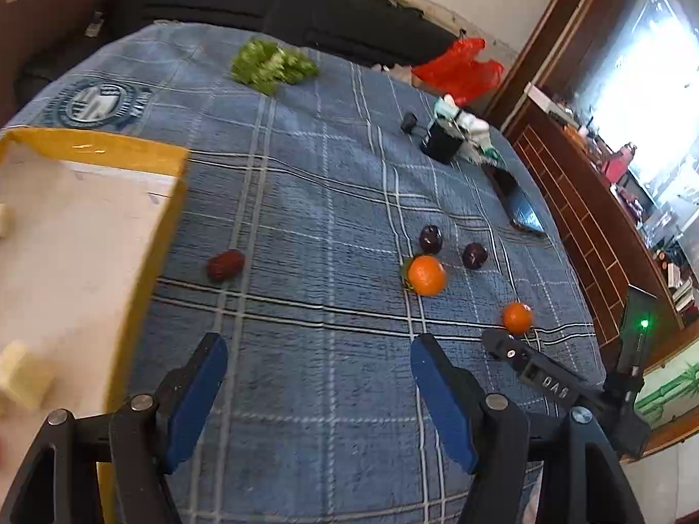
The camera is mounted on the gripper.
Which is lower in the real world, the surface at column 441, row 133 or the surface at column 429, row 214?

It's the surface at column 429, row 214.

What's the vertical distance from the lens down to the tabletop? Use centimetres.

It's 20.7 cm up.

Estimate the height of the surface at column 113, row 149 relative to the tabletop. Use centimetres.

Its height is 2.4 cm.

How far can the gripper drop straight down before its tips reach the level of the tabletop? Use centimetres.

I'd estimate 8.7 cm.

